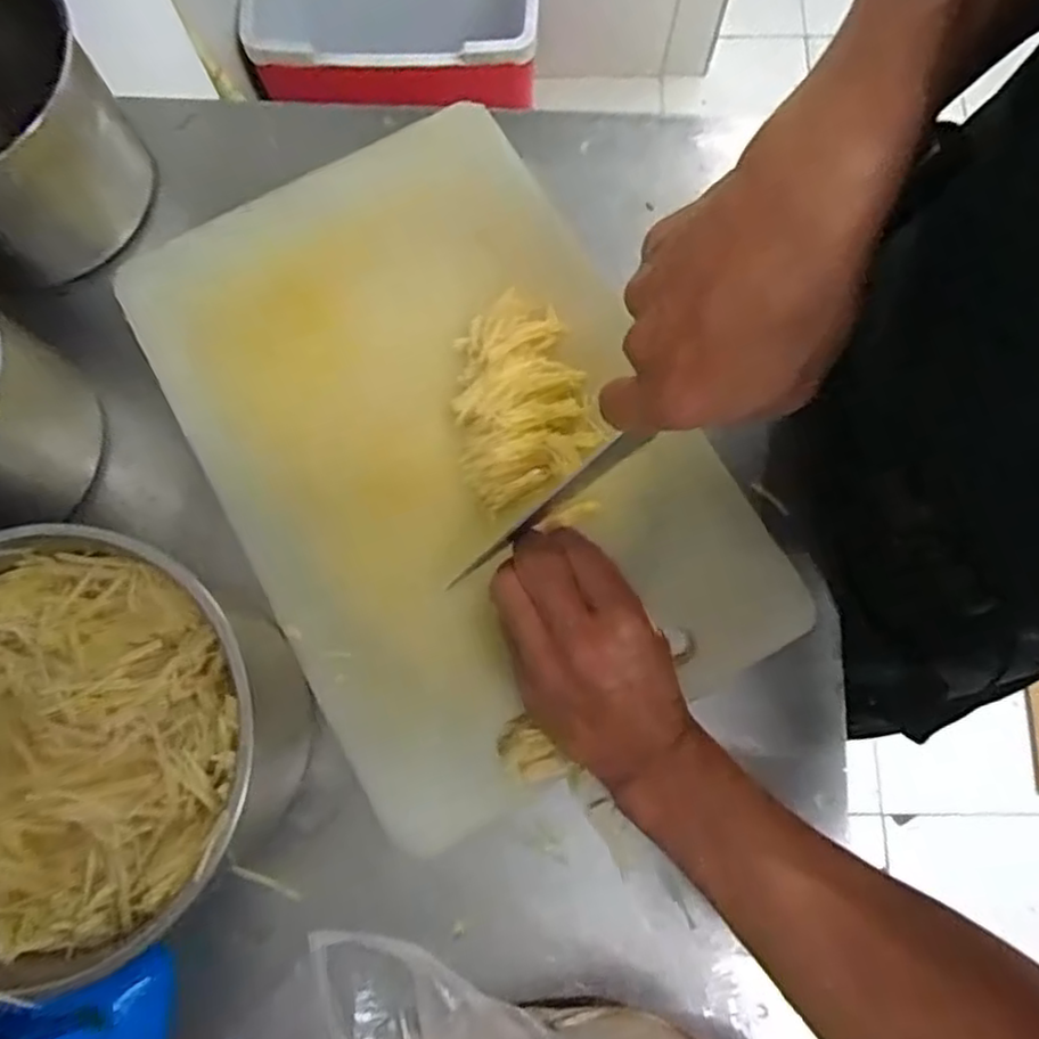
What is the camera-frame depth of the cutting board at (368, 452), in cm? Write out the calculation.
Opposite edges: (206, 222), (517, 801)
Actual size across the line of sight ≈ 38.3 cm
Size in pixels = √((517 − 206)² + (801 − 222)²) = 657 px
Focal length ≈ 740 px
Depth = focal length × actual size ÷ size in pixels = 740 × 38.3 ÷ 657 = 43.1 cm
